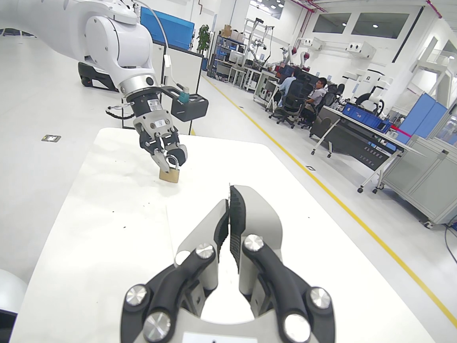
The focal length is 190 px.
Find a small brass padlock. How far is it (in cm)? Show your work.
Location: (173, 175)
Opposite edges: (168, 181), (173, 155)
Span in the image = sqrt((173 - 168)^2 + (181 - 155)^2) = 26 px
Physical span: about 6.3 cm
Distance = focal length * physical span / span in the image = 190 * 6.3 / 26 = 46.0 cm
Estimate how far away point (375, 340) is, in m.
0.26
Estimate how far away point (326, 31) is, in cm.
561.1
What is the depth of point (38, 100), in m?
2.02
